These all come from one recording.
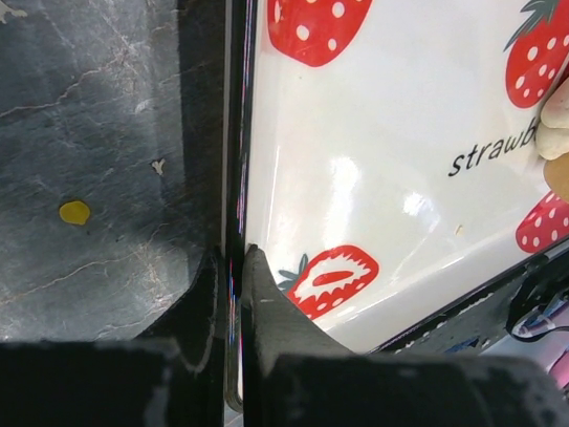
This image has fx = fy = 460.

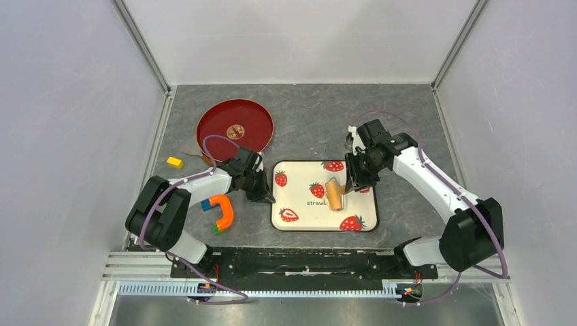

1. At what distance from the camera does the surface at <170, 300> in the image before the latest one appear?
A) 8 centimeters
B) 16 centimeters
B) 16 centimeters
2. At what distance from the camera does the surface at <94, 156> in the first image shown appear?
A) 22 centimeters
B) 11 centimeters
B) 11 centimeters
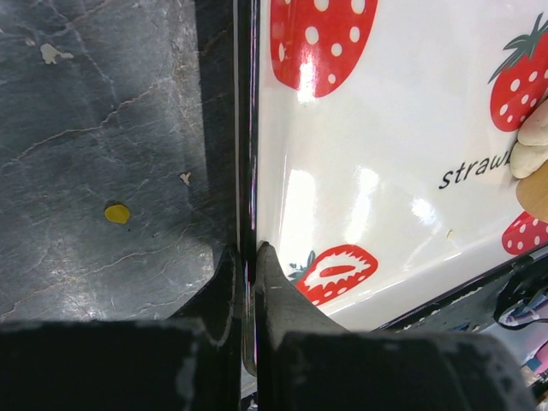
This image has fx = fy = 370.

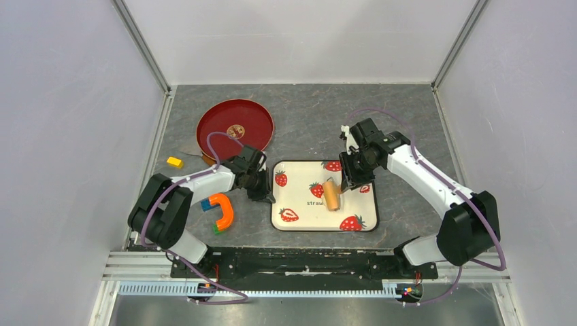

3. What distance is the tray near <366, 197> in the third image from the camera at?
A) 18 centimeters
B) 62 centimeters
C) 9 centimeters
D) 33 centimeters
A) 18 centimeters
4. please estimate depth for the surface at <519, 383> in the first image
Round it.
3 centimeters
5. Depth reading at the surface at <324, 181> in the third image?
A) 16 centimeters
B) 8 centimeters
A) 16 centimeters
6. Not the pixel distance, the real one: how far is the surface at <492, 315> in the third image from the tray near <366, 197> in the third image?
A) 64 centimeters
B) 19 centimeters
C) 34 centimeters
C) 34 centimeters
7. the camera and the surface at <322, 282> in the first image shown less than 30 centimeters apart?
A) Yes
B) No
A) Yes
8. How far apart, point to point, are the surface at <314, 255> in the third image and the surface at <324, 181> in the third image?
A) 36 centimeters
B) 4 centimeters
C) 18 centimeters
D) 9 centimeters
B) 4 centimeters
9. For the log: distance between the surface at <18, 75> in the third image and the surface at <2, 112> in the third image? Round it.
1 centimeter
